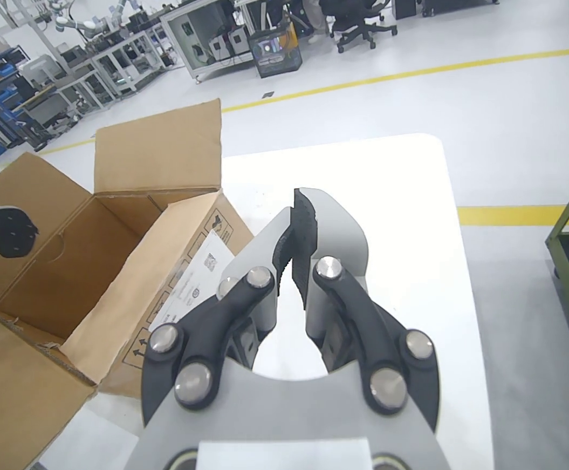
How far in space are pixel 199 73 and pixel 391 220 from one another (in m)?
3.946

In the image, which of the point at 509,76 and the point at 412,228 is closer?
the point at 412,228

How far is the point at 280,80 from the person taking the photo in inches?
102.63

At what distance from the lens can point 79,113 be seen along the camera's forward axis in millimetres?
4572

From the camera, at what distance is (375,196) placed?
44.8cm

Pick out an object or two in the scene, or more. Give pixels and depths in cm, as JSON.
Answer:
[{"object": "white paper label", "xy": [194, 279], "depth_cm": 30.7}]

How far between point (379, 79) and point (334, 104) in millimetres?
462

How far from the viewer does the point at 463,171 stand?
3.775ft

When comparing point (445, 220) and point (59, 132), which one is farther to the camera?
point (59, 132)

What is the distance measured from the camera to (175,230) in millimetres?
321

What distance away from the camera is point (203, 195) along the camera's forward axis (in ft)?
1.146

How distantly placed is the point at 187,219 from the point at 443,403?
34.6 centimetres

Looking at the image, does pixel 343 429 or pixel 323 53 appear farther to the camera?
pixel 323 53

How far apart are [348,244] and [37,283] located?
497 millimetres

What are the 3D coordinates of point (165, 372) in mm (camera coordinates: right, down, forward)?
(-29, 33, 65)

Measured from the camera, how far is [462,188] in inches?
43.31

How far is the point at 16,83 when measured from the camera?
13.757 ft

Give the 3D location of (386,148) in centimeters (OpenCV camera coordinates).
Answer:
(21.2, -18.1, 51.5)
